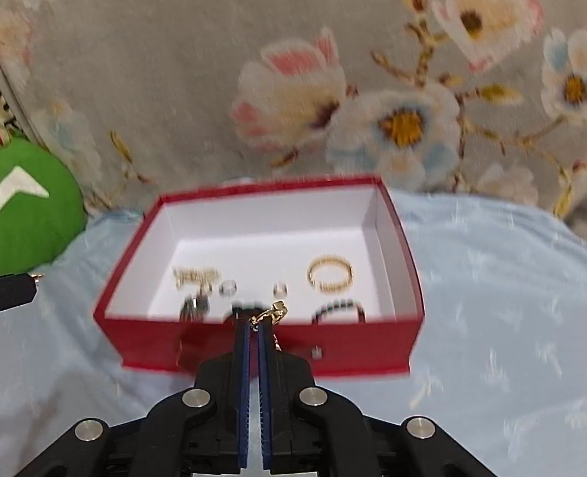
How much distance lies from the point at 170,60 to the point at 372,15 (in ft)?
0.958

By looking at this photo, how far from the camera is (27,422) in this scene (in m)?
0.266

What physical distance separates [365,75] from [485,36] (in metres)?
0.191

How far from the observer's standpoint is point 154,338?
12.33 inches

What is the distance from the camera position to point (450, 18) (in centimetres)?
35.4

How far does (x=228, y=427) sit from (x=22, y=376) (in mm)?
445

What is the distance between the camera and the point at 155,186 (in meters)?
0.608

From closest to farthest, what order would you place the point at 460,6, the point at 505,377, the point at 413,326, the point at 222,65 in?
the point at 413,326 < the point at 505,377 < the point at 460,6 < the point at 222,65

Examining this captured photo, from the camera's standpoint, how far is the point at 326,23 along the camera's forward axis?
38.5cm

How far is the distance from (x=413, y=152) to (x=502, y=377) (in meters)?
0.350

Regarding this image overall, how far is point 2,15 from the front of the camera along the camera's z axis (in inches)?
14.00

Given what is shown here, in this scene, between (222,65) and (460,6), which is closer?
(460,6)

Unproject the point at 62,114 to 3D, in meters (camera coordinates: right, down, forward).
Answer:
(-0.424, -0.238, 0.508)

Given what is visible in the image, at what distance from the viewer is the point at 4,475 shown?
7.87 inches

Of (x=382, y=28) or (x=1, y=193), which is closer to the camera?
(x=382, y=28)

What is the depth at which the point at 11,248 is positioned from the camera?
505mm

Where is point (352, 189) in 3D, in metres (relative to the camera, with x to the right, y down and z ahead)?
(0.083, -0.069, 0.481)

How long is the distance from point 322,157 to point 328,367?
335 mm

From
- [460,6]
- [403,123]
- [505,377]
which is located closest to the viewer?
[505,377]

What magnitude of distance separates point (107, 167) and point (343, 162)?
43.8 centimetres

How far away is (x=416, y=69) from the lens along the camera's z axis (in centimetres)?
41.3

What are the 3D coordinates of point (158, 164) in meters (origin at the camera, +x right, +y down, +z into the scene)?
(-0.239, -0.133, 0.574)

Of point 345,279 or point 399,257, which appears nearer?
point 399,257
